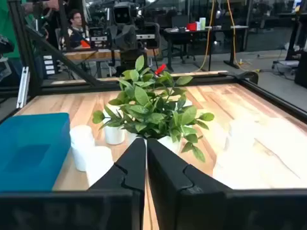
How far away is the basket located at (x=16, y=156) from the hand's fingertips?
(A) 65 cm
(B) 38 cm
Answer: B
